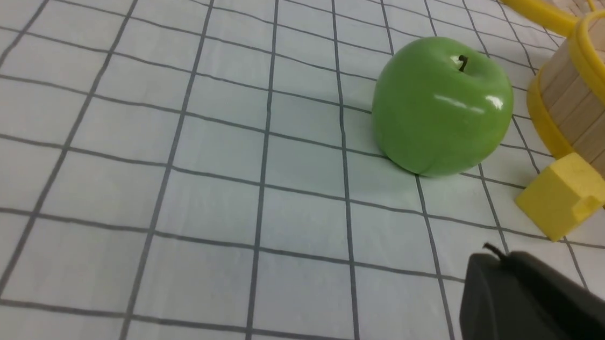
Given the point at x=273, y=326 and the point at x=221, y=203, return the one closer to the camera.
the point at x=273, y=326
Can you estimate how far the point at x=221, y=203 is from the point at x=590, y=181?
21.3 centimetres
how far the point at x=81, y=338 from the point at x=422, y=54
20.8 centimetres
Along the viewing direction, how far away is the point at x=422, y=54?
26.1 centimetres
